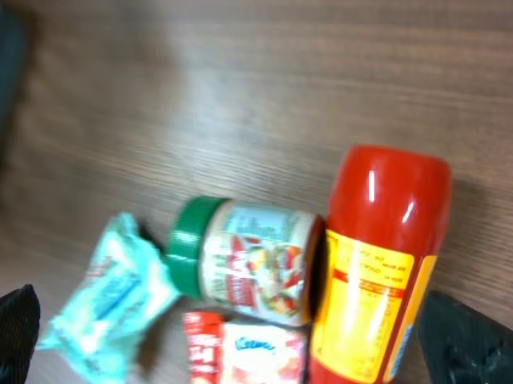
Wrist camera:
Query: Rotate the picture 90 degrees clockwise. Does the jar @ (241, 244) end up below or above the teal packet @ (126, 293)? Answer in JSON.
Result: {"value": "below"}
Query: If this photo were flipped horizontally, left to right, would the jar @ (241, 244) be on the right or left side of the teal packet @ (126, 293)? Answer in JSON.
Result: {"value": "left"}
